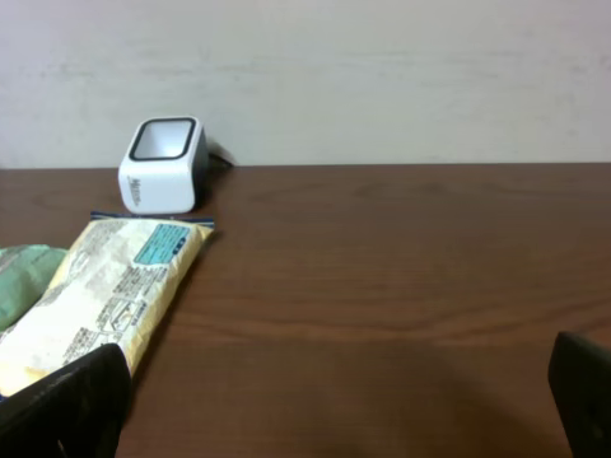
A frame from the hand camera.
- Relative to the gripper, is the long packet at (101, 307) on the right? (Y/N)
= N
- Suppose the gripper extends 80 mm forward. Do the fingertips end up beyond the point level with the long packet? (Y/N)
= N
